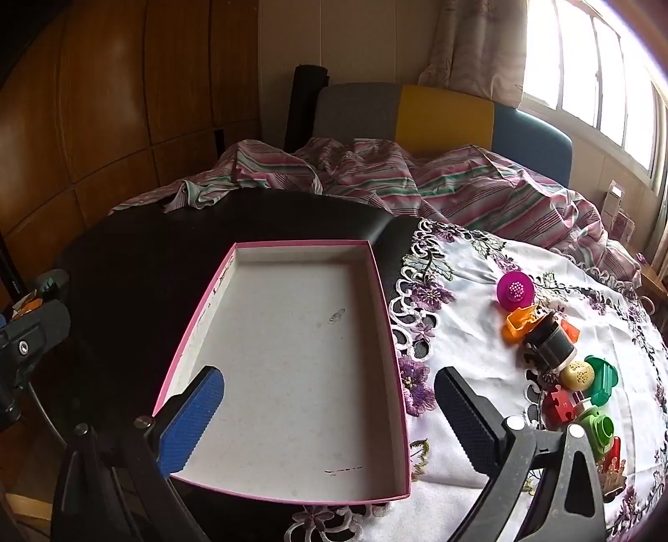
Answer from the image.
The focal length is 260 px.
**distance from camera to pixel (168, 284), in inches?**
Close to 12.7 inches.

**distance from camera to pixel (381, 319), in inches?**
Close to 9.6 inches.

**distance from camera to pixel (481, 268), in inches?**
Close to 13.9 inches.

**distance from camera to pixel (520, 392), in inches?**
Close to 7.7 inches.

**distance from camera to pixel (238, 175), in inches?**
Close to 24.3 inches.

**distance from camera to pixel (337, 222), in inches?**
Close to 18.2 inches.

